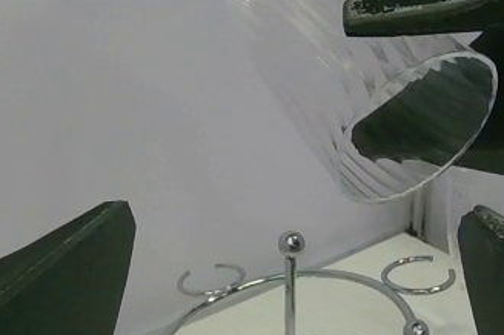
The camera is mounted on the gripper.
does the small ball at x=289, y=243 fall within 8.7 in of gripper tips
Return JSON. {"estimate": true}
